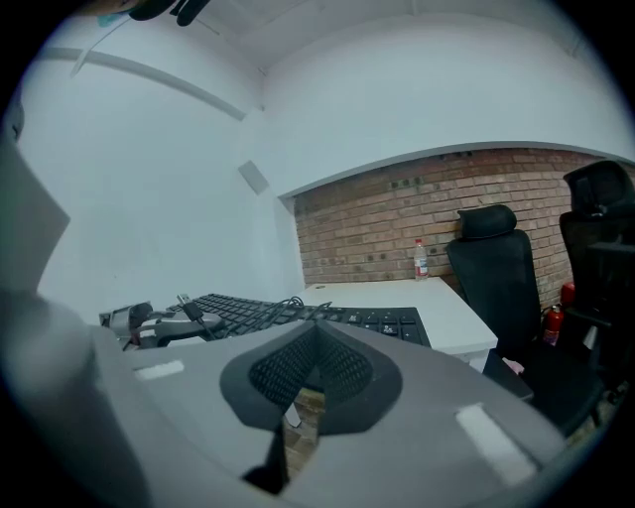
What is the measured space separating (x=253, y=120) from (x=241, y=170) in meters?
0.617

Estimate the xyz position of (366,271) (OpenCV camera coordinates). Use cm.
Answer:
(33.5, 13.9, 100.6)

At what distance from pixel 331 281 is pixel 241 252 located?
69.4 centimetres

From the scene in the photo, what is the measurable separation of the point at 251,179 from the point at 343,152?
72.4cm

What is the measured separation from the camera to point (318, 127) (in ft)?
2.872

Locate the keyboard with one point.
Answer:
(299, 313)

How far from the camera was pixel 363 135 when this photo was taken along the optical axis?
77.2 cm

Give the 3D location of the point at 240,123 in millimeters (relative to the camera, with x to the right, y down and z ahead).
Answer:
(-700, -1154, 1016)

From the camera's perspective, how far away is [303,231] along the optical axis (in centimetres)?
124.2

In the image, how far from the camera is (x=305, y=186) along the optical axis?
1.024m

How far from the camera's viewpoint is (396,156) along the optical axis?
0.725 metres

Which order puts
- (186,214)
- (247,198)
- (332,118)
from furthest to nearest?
(247,198), (332,118), (186,214)

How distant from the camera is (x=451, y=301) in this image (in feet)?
1.471

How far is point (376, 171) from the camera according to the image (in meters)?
0.930

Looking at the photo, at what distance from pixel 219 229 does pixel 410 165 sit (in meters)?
1.313

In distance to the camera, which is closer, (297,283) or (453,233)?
(453,233)

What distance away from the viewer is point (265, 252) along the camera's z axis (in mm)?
1109

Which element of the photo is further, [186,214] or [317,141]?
[317,141]
